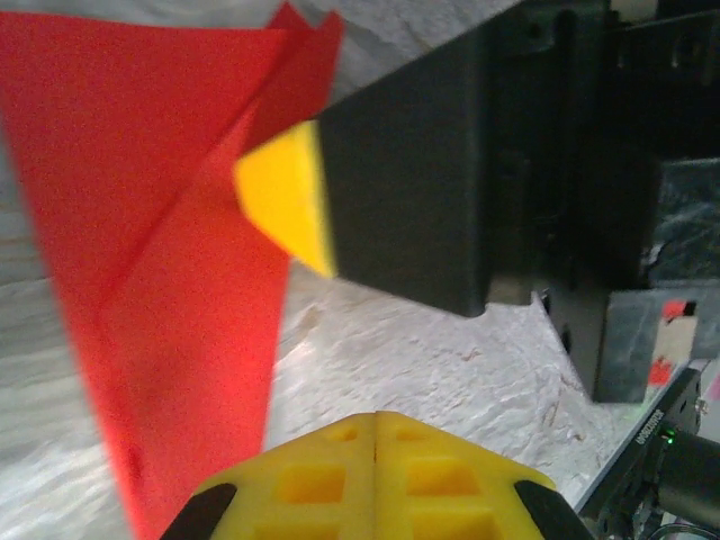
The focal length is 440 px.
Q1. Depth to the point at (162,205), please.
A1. 111 mm

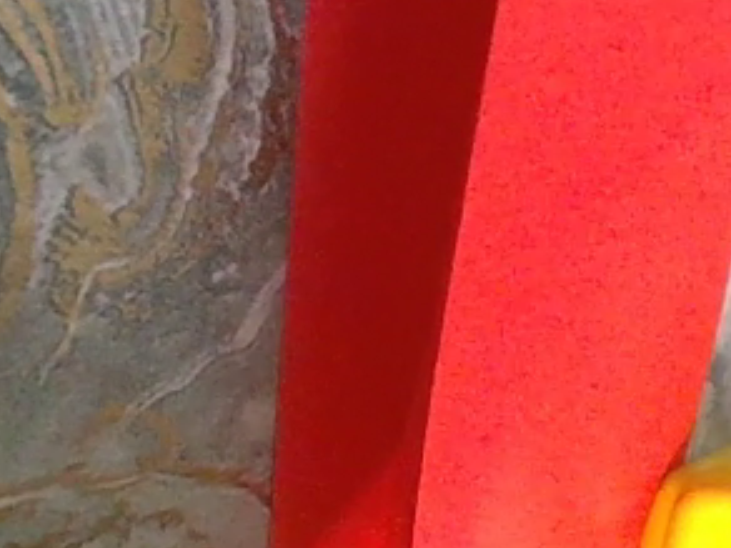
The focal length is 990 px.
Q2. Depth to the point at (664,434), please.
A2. 155 mm

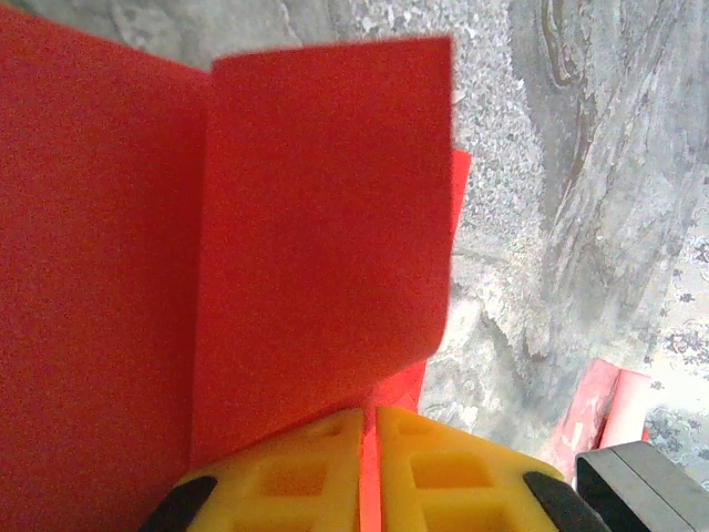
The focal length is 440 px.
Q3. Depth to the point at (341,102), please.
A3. 60 mm

